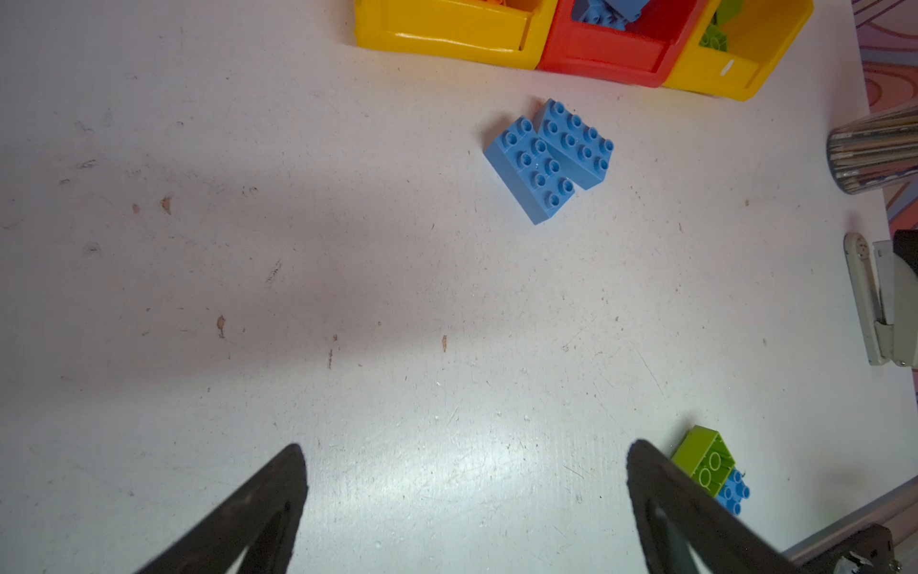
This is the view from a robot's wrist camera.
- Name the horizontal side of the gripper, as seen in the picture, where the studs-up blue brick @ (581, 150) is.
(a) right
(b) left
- (a)
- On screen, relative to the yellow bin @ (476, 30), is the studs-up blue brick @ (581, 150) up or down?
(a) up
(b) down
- (b)
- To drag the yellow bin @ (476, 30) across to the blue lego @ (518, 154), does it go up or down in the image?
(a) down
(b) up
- (a)
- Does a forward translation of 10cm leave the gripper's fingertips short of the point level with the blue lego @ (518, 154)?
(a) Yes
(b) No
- (a)
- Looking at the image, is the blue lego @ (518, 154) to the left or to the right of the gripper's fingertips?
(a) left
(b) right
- (b)
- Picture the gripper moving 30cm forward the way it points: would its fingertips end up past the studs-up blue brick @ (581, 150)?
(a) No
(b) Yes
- (b)
